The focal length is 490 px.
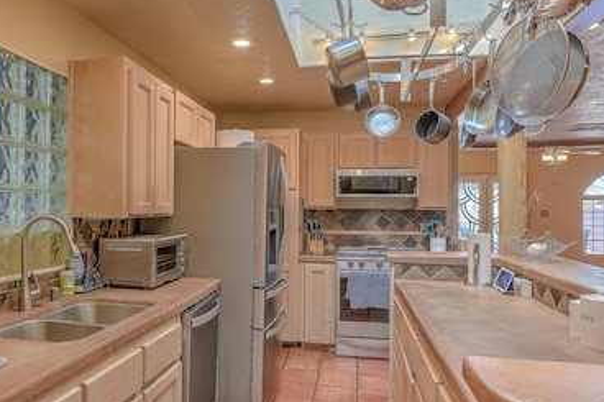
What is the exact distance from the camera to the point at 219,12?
256cm

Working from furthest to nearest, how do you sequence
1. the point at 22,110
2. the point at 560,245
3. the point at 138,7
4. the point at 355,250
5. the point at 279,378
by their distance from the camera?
the point at 355,250, the point at 279,378, the point at 560,245, the point at 138,7, the point at 22,110

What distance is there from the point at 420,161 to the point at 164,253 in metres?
3.05

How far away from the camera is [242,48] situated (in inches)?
125

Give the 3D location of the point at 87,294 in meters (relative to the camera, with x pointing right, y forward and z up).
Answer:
(-1.08, 2.31, -0.47)

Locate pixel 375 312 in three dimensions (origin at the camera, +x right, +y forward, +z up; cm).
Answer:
(63, 460, -102)

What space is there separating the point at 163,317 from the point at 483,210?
27.7 feet

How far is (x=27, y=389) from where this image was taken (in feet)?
3.65

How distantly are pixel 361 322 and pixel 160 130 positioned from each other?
274 centimetres

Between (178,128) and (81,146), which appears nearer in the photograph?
(81,146)

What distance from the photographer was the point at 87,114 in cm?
239

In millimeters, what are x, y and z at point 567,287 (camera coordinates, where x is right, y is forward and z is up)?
(1047, 2177, -354)

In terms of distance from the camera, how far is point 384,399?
358cm

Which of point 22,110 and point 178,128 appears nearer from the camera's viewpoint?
point 22,110

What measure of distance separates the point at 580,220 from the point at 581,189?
0.62m

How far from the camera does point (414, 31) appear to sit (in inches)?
139

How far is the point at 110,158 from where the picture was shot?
237 cm

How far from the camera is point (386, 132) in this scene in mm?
2779

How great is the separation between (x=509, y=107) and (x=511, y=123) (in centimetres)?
62

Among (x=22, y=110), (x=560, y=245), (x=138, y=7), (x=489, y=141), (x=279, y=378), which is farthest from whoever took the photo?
(x=489, y=141)

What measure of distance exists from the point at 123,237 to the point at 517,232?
103 inches

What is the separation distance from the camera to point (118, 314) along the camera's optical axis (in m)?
2.12

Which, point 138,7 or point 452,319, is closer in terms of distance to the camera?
point 452,319
